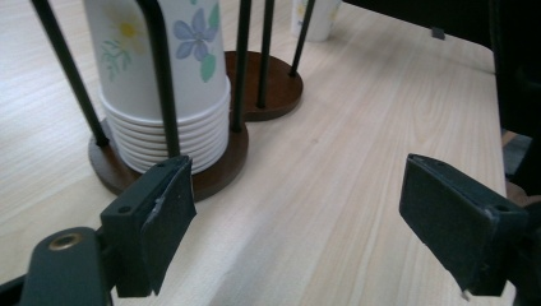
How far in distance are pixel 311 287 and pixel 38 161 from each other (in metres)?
0.19

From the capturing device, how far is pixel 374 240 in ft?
0.57

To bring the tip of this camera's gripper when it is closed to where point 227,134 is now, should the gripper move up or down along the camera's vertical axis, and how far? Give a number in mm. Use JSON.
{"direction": "up", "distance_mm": 20}

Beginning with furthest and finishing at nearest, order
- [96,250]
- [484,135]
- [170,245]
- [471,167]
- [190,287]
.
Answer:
1. [484,135]
2. [471,167]
3. [190,287]
4. [170,245]
5. [96,250]

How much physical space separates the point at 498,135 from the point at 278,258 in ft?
0.86

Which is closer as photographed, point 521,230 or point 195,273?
point 521,230

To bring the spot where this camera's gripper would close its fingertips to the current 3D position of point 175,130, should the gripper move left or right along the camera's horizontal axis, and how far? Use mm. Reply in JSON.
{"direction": "left", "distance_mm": 55}

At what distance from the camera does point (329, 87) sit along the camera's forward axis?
295mm

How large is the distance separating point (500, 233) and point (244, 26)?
0.15 metres

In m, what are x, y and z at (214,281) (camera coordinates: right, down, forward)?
(-0.029, 0.067, 0.144)

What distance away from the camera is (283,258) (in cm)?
15.8

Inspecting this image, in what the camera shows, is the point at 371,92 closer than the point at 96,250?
No

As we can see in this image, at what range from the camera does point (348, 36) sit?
40.0cm

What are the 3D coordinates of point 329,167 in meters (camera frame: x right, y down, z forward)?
(0.045, 0.011, 0.212)

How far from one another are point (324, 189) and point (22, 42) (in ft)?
1.07

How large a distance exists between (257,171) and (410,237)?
0.11 m

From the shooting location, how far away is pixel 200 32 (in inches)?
4.86

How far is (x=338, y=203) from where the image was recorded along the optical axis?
7.47 inches

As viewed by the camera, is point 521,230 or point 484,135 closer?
point 521,230

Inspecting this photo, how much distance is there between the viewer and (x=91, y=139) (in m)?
0.18

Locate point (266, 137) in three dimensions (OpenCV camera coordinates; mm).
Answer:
(-4, -13, 226)

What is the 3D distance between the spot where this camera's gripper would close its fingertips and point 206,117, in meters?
0.07

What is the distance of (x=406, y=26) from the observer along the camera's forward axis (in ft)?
1.52

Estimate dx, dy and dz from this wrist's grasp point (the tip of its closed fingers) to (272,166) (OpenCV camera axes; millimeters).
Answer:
(-8, 2, 92)

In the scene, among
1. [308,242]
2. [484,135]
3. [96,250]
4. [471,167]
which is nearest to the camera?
[96,250]

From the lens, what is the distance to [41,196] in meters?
0.16

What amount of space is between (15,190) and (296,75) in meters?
0.23
